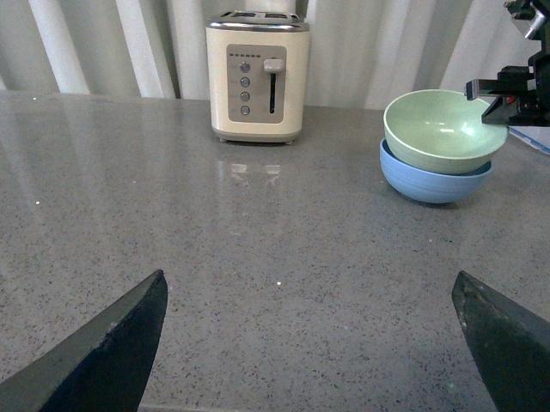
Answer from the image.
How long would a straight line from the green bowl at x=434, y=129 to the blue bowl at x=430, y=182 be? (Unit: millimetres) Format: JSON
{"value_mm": 113}

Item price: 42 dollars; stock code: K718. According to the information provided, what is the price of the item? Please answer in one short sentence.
The price of the item is 42 dollars.

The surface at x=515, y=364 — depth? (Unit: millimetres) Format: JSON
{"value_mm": 78}

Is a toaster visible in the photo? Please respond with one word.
Yes

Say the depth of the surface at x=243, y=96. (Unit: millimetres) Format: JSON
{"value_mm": 507}

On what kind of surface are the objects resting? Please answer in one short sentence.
The objects are resting on a grey, speckled surface.

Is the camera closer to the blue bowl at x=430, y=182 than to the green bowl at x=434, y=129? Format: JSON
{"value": true}

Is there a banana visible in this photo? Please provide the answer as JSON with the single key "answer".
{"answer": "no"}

